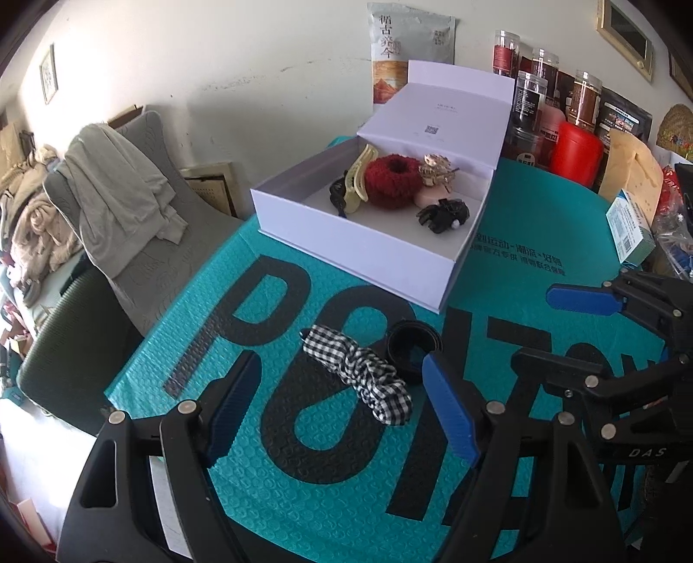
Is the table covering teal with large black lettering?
Yes
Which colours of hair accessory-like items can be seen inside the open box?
Dark red, black, cream and pale pink
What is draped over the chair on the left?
A grey garment or cloth
how far away is pixel (x=485, y=279) from the camera in this shot
24.1 centimetres
depth of pixel (x=478, y=271)
24.9 centimetres
